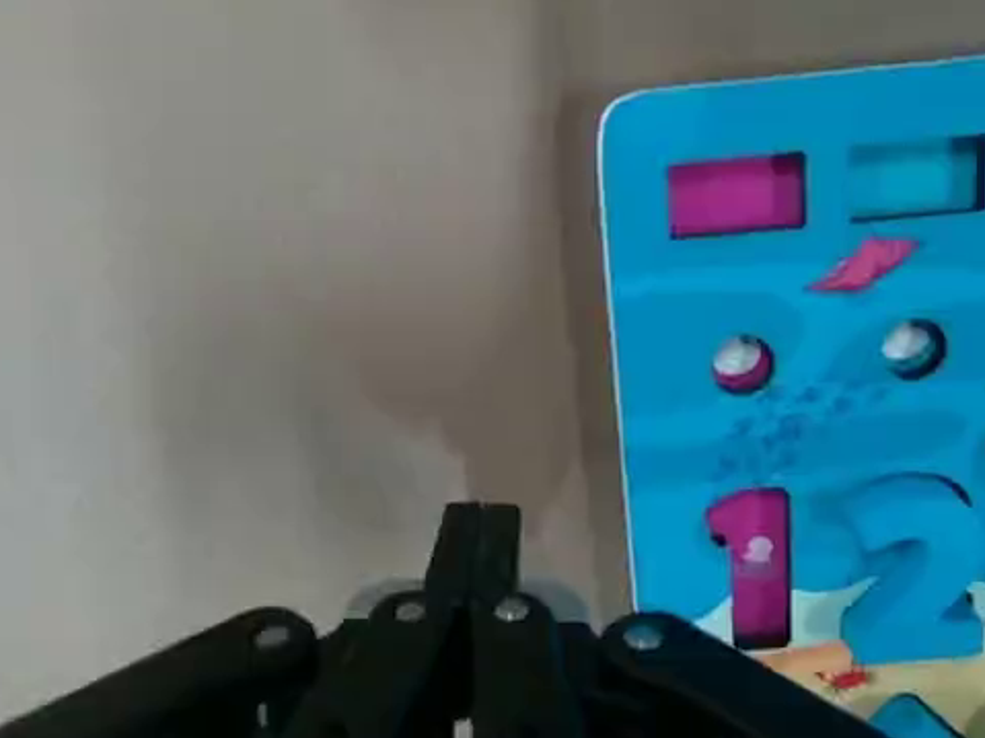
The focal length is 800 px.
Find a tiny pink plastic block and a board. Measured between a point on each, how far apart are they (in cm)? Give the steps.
Tiny pink plastic block: at (741, 194), depth ≈ 14.8 cm
Board: at (897, 278), depth ≈ 15.0 cm
Offset across the image ≈ 3.4 cm
Depth offset = 15.0 - 14.8 = 0.2 cm
Straight-line distance = √(offset across the image² + depth offset²) = √(3.4² + 0.2²) = 3.4 cm
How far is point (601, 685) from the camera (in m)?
0.101
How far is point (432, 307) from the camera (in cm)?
15.7
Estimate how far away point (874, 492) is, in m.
0.161
